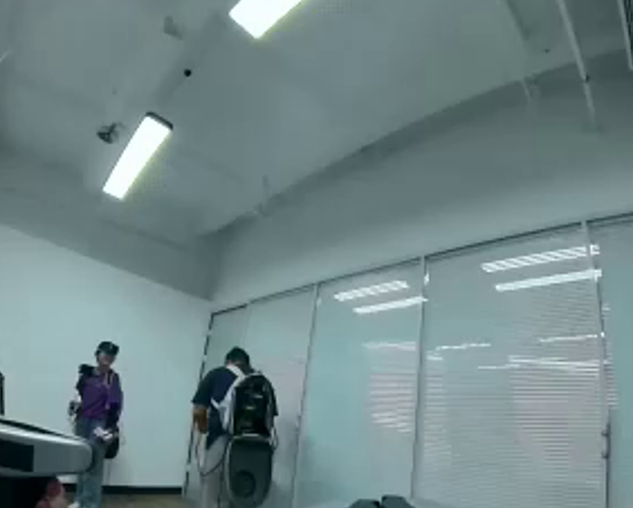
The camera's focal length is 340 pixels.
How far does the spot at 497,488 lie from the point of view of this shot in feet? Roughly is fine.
4 ft
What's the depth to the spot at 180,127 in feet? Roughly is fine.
10 ft
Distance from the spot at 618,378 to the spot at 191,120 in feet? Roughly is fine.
12 ft
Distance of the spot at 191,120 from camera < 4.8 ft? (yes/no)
no
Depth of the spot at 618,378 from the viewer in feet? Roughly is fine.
4 ft
